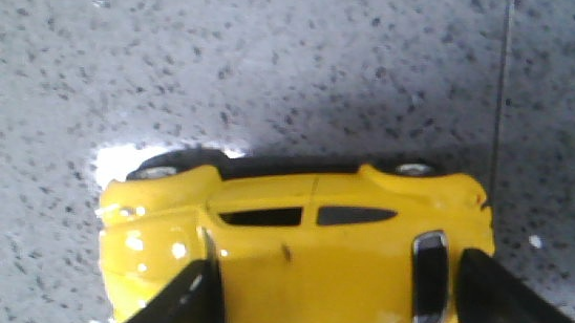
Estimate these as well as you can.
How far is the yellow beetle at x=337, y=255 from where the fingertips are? 1.1 centimetres
